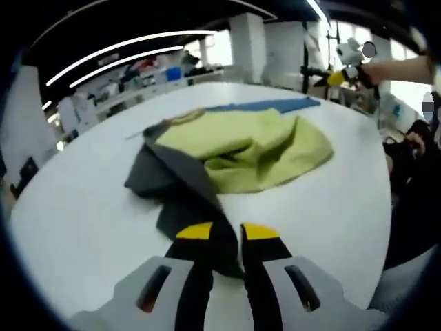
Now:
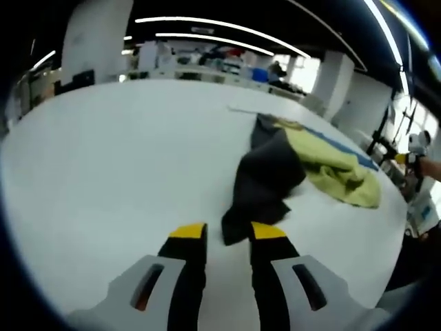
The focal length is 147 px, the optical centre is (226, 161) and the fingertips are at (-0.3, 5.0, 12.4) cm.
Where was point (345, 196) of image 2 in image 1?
[260, 181]
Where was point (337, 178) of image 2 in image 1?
[237, 164]
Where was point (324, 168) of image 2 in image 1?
[208, 164]
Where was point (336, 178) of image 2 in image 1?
[236, 166]
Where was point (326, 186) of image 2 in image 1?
[221, 186]
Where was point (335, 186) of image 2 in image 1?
[236, 178]
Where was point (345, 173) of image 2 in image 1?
[244, 152]
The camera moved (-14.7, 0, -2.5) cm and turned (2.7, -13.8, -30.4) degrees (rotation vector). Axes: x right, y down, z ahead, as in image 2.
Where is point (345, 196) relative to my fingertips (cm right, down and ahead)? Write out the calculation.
Same point in image 1: (260, 181)
Lens distortion: too large to triangulate
Depth by eye ≈ 19.1 cm
Right of the camera ≈ 21.1 cm
Down from the camera ≈ 6.1 cm
From the fingertips = (right, down, depth) - fingertips = (21.1, 6.1, 19.1) - (-0.3, 5.0, 12.4) = (21.4, 1.1, 6.7) cm
Between the fingers? no
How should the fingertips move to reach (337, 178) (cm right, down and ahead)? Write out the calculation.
Same point in image 1: (237, 164)
Lens distortion: too large to triangulate
Depth by eye ≈ 20.6 cm
Right of the camera ≈ 19.8 cm
Down from the camera ≈ 2.9 cm
From the fingertips = (right, down, depth) - fingertips = (19.8, 2.9, 20.6) - (-0.3, 5.0, 12.4) = (20.1, -2.1, 8.2) cm
Between the fingers? no
